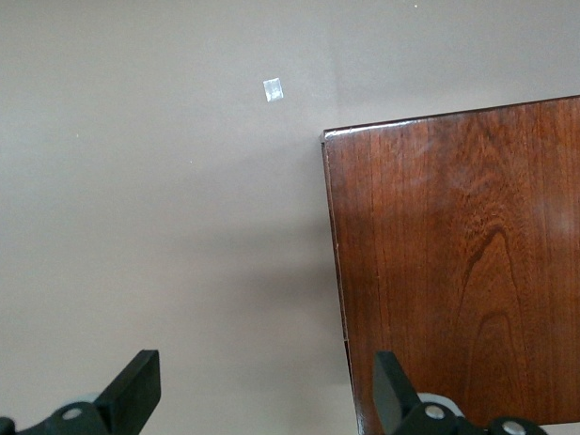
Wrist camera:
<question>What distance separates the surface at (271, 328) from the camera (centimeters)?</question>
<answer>60.3 centimeters.</answer>
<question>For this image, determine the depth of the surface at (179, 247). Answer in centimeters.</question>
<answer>58.4 centimeters.</answer>
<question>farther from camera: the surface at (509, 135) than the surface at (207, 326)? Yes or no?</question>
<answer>No.</answer>
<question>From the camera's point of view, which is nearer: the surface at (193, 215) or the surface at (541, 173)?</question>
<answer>The surface at (541, 173).</answer>
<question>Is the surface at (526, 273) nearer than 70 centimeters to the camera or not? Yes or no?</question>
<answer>Yes.</answer>
